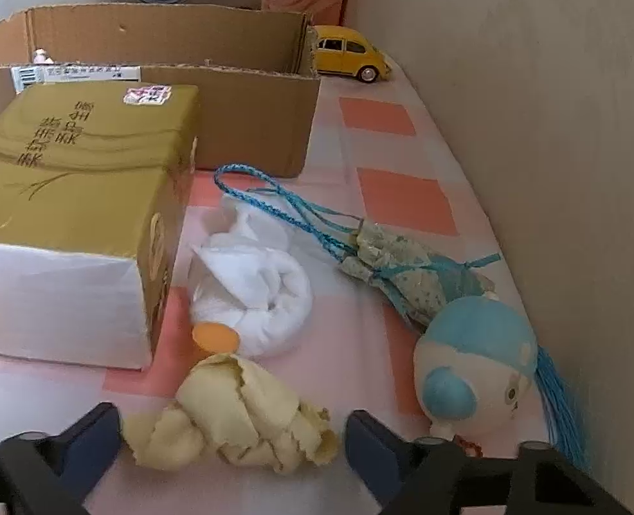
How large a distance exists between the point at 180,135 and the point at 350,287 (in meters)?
0.099

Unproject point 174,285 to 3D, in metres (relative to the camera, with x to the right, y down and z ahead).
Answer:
(-0.061, 0.012, 0.200)

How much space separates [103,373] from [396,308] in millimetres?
120

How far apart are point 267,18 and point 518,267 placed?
0.243 m

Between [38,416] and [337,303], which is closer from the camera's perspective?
[38,416]

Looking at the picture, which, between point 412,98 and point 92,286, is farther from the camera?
point 412,98

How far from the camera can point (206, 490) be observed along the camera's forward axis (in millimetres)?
136

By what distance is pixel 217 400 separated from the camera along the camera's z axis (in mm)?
130

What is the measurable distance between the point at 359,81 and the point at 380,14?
0.232 metres

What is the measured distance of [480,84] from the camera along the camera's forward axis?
31.4cm

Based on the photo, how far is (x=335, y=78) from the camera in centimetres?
41.8

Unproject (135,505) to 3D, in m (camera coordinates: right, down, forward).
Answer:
(-0.055, 0.077, 0.127)

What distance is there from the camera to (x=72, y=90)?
200 millimetres

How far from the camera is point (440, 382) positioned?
152 millimetres

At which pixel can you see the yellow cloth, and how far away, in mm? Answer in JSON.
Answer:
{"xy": [236, 420], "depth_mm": 129}

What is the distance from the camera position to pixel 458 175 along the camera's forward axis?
0.318 m

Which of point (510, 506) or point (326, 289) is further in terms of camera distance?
point (326, 289)

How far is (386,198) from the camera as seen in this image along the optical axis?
276mm
